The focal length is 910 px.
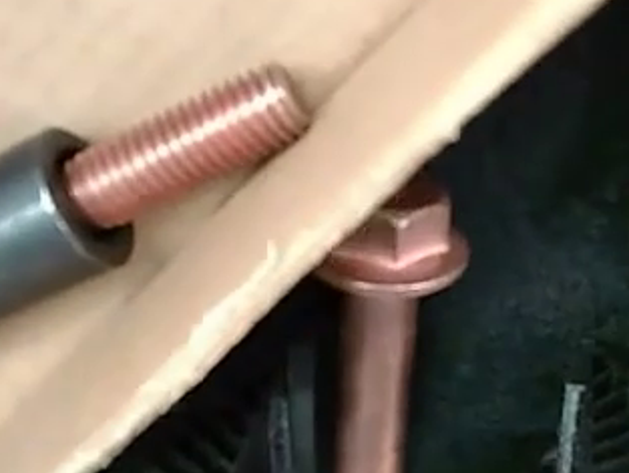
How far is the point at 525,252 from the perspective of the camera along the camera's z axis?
0.12 m

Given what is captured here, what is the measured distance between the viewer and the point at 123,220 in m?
0.12

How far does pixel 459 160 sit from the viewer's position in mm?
117

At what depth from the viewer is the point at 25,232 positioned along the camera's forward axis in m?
0.11

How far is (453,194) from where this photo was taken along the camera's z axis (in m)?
0.12

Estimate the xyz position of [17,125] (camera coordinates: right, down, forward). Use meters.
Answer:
(-0.038, -0.014, 0.120)

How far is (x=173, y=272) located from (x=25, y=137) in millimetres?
26

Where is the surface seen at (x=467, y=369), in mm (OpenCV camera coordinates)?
(22, 19, 131)

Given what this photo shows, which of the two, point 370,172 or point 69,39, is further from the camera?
point 69,39

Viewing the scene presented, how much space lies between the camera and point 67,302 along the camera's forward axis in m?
0.13

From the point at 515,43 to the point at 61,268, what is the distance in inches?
2.57

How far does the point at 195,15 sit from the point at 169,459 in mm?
52

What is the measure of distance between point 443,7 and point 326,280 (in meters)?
0.04

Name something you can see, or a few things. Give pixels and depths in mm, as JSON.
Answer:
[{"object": "cardboard box", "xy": [515, 29], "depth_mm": 73}, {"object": "copper bolt", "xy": [370, 409], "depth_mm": 128}]

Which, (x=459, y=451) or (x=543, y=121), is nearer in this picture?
(x=543, y=121)

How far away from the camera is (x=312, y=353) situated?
0.431 ft

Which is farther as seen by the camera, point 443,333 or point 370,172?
point 443,333

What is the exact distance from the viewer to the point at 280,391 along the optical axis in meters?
0.13
